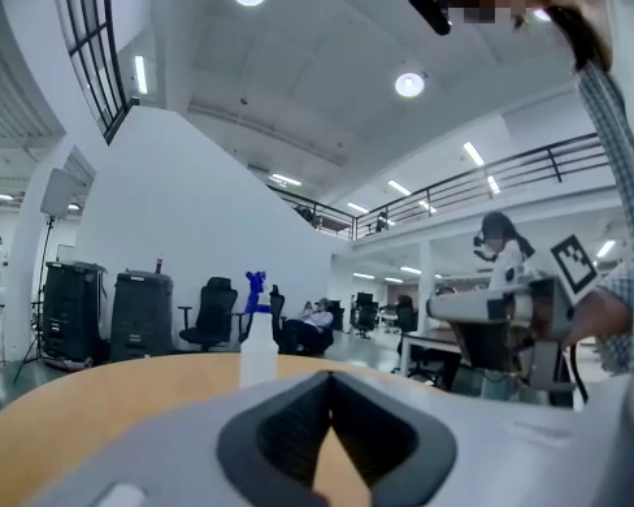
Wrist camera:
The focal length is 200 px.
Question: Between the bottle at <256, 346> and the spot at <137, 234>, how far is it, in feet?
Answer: That's roughly 8.4 ft.

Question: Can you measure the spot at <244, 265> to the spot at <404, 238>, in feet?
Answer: I'd say 10.1 ft.

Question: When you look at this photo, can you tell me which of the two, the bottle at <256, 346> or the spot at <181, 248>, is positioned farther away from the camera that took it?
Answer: The more distant is the spot at <181, 248>.

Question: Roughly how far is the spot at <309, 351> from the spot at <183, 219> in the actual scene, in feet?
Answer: Looks like 7.5 ft.

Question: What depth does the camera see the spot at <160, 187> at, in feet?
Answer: Around 6.8 ft.

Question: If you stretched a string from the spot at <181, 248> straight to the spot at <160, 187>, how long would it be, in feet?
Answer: I'd say 2.8 ft.

